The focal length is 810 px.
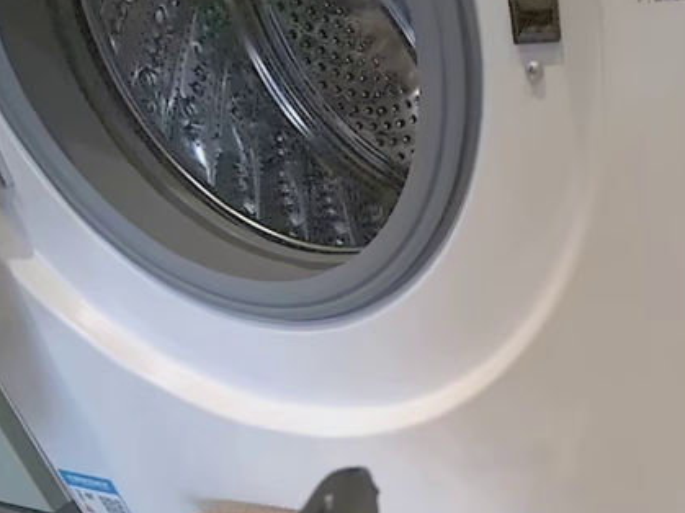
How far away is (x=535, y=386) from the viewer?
441mm

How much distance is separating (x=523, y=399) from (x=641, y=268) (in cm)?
11.7

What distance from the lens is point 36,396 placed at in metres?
0.723

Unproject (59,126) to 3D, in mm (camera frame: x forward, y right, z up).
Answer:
(586, -174, 79)

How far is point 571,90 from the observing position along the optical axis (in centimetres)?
37.0

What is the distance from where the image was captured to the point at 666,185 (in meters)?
0.349

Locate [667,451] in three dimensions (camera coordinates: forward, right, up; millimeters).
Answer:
(414, 178, -107)

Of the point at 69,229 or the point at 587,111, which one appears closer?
the point at 587,111

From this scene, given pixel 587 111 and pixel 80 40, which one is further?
pixel 80 40

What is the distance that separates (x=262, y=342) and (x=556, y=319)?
0.746ft

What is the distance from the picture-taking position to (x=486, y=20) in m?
0.384

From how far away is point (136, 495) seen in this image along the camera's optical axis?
0.729 m

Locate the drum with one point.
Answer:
(250, 43)

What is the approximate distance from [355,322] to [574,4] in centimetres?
24.0

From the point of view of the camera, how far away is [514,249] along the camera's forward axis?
425 millimetres

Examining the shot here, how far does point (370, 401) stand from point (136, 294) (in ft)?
0.618

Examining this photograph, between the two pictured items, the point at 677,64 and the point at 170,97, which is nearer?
the point at 677,64

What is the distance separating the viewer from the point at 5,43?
1.819 ft
